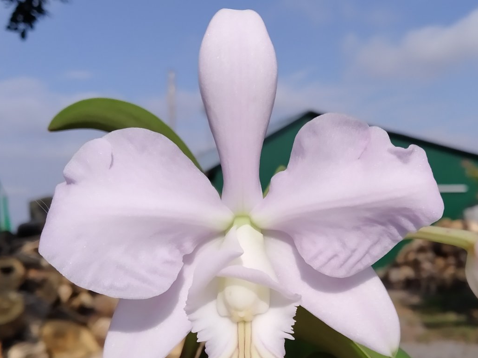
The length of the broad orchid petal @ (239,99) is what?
roughly 7 cm
